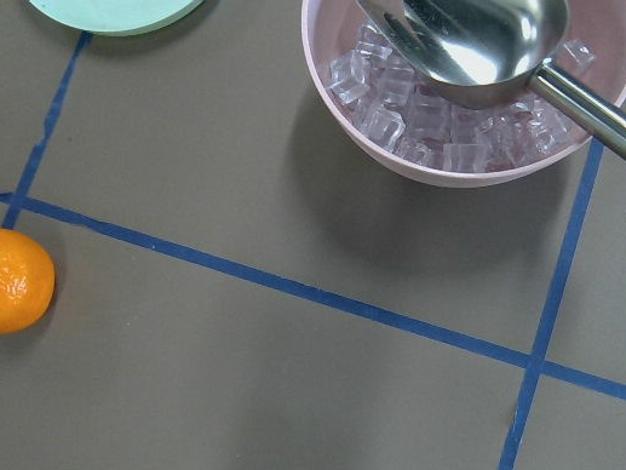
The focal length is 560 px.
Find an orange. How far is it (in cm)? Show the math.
Position in the image: (9, 269)
Edge pixels: (9, 230), (9, 332)
Size in pixels = 332 - 230 = 102 px
Actual size ≈ 6.9 cm
Depth = focal length × actual size / size in pixels = 560 × 6.9 / 102 = 37.9 cm
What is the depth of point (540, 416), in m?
0.38
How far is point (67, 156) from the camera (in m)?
0.42
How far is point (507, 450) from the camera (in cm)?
38.2
